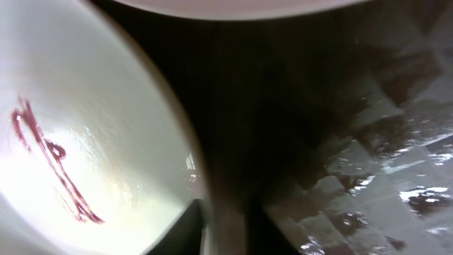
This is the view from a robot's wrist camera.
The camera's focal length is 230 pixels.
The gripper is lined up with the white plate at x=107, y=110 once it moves 4.8 cm to the left and 3.8 cm up.
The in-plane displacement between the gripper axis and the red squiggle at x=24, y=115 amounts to 9.7 cm to the left and 3.0 cm up.
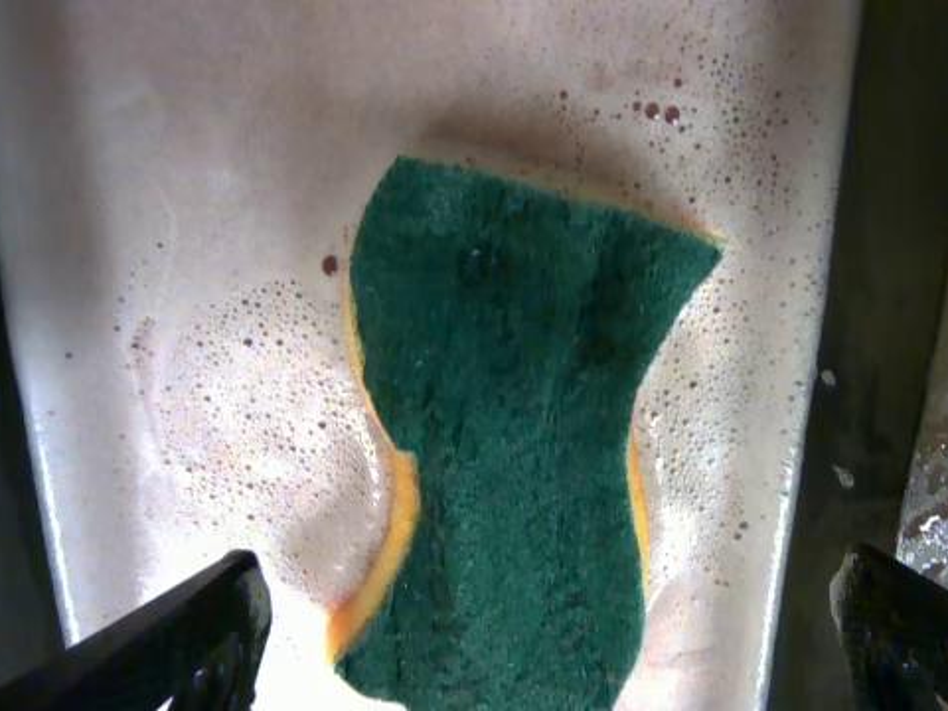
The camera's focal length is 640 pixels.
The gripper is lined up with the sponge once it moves 0.5 cm to the left and 3.2 cm up.
